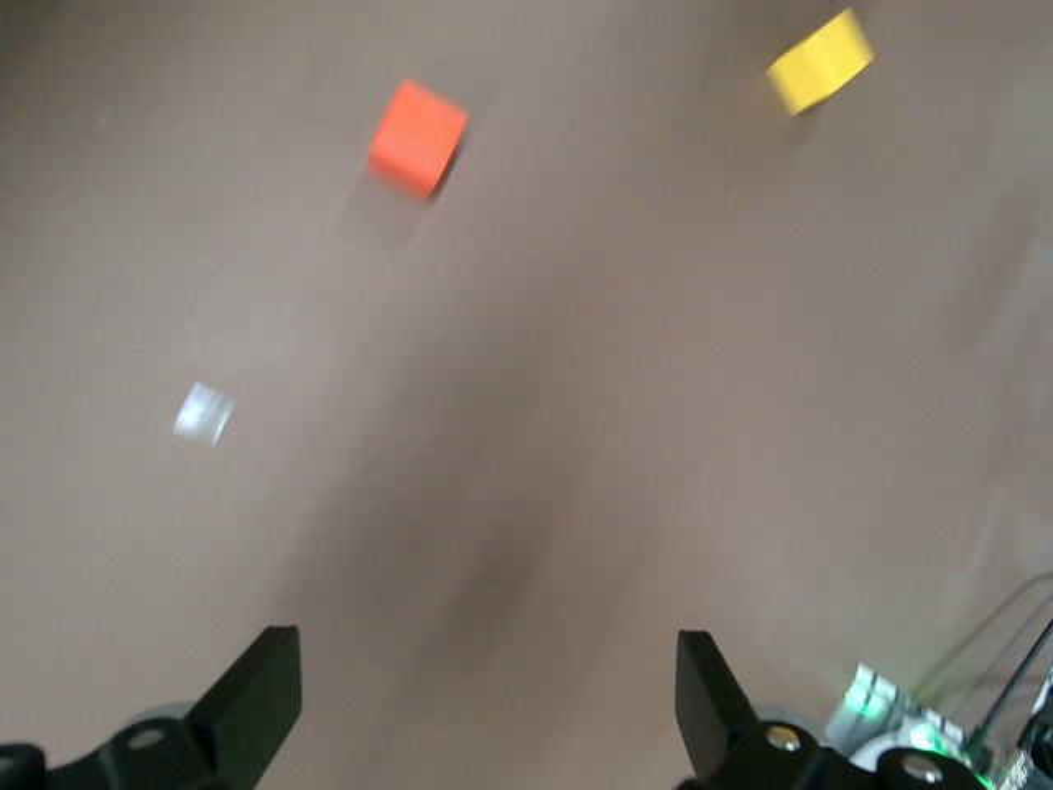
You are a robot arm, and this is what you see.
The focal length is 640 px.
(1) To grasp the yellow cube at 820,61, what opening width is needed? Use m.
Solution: roughly 0.052 m
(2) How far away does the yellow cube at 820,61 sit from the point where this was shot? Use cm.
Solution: roughly 54.2 cm
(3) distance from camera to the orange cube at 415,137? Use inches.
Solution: roughly 17.2 in
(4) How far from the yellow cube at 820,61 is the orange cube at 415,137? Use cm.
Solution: roughly 36.1 cm
